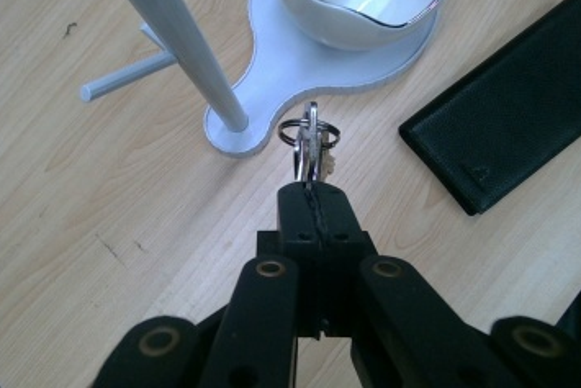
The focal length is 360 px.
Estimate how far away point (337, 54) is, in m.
0.306
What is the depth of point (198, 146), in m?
0.319
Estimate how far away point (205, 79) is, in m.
0.210
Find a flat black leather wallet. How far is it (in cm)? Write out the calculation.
Location: (513, 121)
Edges: (491, 57), (562, 147)
Size in the image = √((562 − 491)² + (147 − 57)²) = 115 px
True size ≈ 9.0 cm
Distance from the camera = focal length × true size ÷ size in the image = 360 × 9.0 ÷ 115 = 28.2 cm
